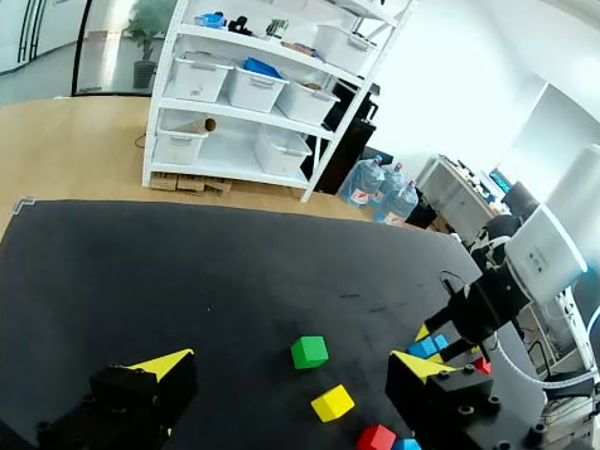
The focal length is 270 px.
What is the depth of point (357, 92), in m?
1.34
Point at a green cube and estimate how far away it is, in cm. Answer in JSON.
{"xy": [310, 353], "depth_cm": 28.4}
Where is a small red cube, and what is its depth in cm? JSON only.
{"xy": [375, 444], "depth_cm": 22.9}
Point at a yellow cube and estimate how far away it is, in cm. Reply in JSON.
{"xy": [333, 403], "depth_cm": 24.9}
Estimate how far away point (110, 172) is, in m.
1.34
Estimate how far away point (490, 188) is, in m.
2.26
